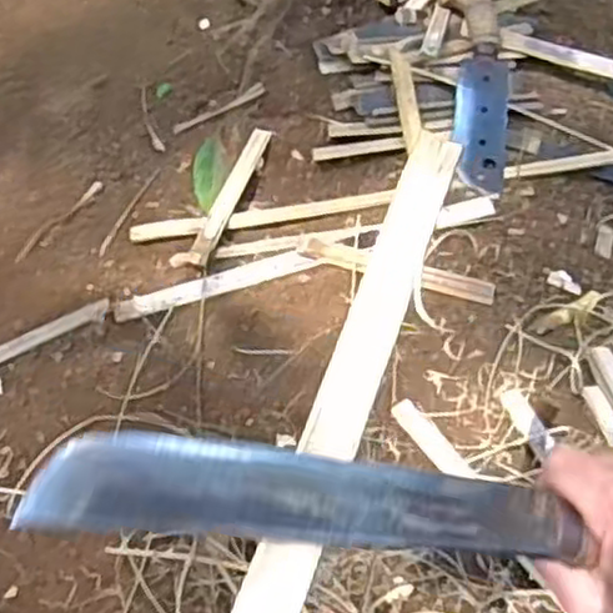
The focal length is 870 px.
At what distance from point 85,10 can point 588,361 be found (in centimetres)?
102.0

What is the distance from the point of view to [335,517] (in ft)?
1.160

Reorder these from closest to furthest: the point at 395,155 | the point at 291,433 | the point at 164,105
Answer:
the point at 291,433
the point at 395,155
the point at 164,105

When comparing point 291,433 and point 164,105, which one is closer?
point 291,433

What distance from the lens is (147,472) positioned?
1.109 feet

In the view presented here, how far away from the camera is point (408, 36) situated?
121.4 cm

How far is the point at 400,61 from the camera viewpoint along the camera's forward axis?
1.199 meters

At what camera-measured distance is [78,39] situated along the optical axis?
4.678 ft

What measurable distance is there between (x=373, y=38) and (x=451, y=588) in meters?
0.753

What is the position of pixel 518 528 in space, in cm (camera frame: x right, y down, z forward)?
(9.2, 9.5, 37.6)

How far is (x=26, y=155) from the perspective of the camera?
1.246m

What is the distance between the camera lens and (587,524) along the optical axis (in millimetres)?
371

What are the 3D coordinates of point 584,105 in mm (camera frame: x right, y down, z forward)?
(423, -306, 1285)

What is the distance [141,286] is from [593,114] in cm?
71.9

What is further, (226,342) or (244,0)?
(244,0)

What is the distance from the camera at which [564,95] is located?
1293mm

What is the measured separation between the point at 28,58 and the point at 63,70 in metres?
0.088

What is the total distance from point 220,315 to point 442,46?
1.665 feet

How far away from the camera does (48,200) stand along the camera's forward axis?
1177 mm

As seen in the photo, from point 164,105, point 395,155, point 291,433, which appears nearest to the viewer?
point 291,433

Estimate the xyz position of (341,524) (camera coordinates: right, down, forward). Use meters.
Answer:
(0.014, 0.087, 0.353)

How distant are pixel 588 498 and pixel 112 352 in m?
0.750

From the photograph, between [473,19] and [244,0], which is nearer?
[473,19]
